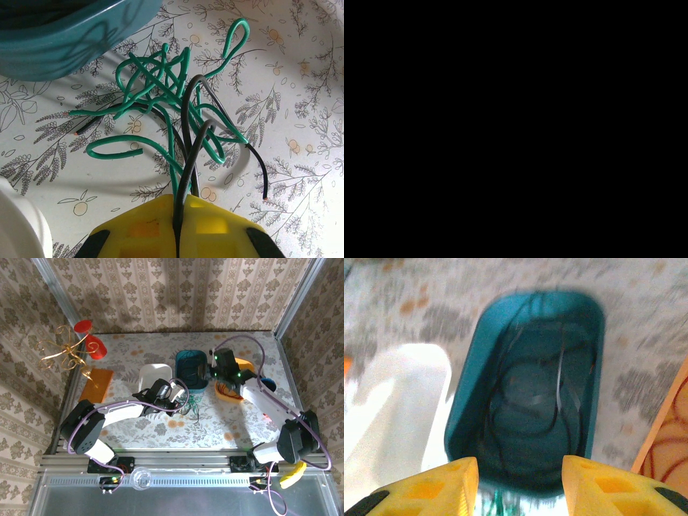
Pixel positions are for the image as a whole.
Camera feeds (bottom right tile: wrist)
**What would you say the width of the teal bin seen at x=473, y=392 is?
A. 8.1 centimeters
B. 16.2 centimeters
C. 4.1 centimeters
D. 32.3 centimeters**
B

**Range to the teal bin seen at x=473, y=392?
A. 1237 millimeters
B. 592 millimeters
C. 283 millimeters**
C

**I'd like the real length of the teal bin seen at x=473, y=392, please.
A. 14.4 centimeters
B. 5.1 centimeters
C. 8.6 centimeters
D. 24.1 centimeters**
D

